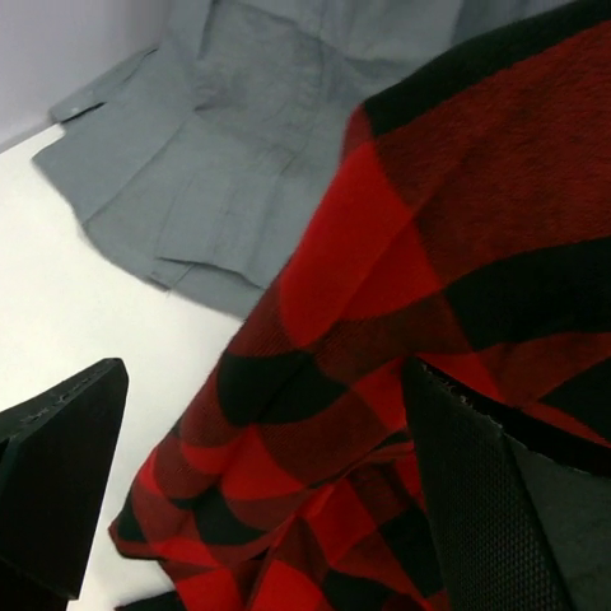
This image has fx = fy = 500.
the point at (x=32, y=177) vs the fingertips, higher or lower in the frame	higher
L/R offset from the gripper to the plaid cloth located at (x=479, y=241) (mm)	44 right
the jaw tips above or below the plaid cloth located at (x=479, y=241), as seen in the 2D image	below
